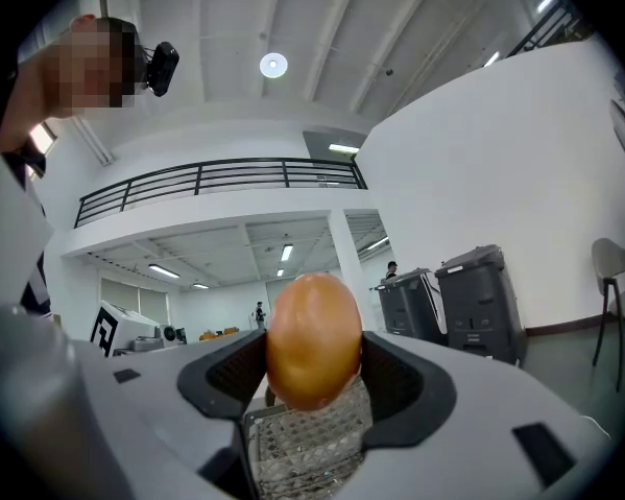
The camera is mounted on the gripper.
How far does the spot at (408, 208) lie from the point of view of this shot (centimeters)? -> It's about 202.9 cm away.
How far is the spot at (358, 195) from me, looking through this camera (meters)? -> I'd estimate 2.634 m.
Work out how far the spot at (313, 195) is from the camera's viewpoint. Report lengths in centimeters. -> 235.9 cm.
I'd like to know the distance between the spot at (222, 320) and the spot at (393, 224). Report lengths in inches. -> Approximately 251.6 in.
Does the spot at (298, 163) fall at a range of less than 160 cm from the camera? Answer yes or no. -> no
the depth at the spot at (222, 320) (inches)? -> Around 207.2 in.
